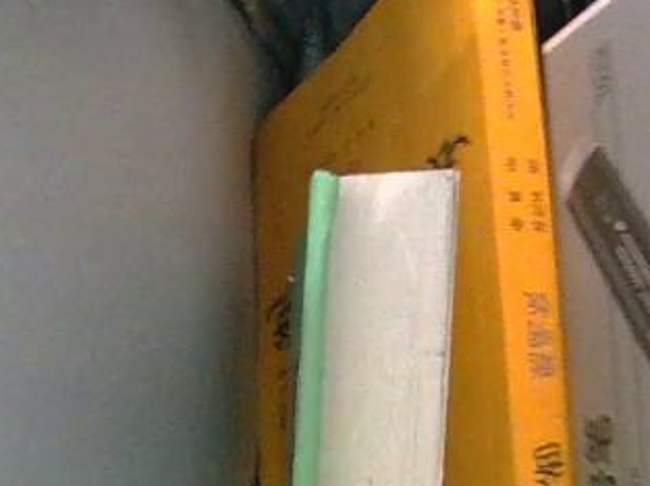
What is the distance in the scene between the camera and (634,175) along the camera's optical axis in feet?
0.444

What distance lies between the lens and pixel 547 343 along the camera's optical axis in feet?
0.492

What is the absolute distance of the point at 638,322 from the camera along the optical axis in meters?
0.132

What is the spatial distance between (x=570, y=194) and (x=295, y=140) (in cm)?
11.5

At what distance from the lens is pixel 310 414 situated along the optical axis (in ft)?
0.241

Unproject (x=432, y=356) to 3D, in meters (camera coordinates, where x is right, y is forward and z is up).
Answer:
(0.010, 0.072, -0.010)

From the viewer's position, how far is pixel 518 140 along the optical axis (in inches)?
6.22

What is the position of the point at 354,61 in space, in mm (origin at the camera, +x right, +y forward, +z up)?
(8, 220, 49)

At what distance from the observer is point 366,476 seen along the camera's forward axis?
0.072 meters

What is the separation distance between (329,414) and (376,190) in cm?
2.0

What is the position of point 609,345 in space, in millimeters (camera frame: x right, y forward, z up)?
(49, 139, -18)

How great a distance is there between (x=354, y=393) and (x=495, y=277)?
0.276 ft

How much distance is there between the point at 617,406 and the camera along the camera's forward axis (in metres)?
0.136

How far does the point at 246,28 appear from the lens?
0.257m

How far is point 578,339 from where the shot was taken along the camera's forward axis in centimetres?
14.7
